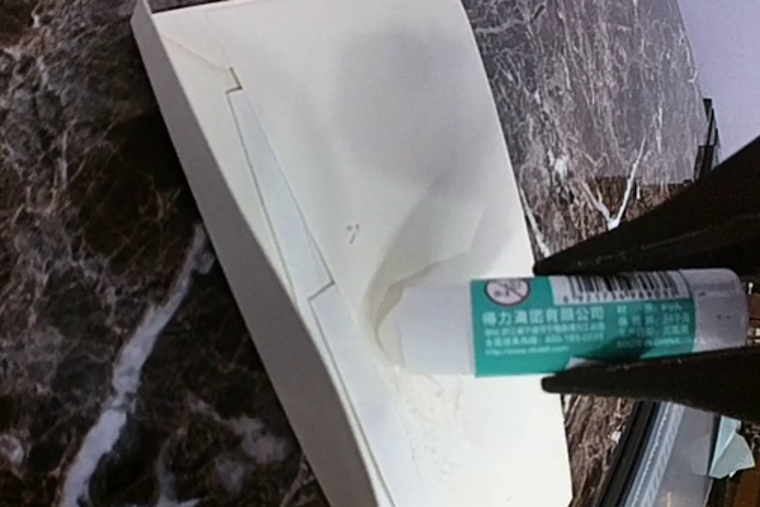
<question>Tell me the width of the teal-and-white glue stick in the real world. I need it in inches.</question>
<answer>0.8 inches</answer>
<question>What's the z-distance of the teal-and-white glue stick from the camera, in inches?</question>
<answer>4.2 inches</answer>
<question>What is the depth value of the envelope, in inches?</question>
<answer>4.3 inches</answer>
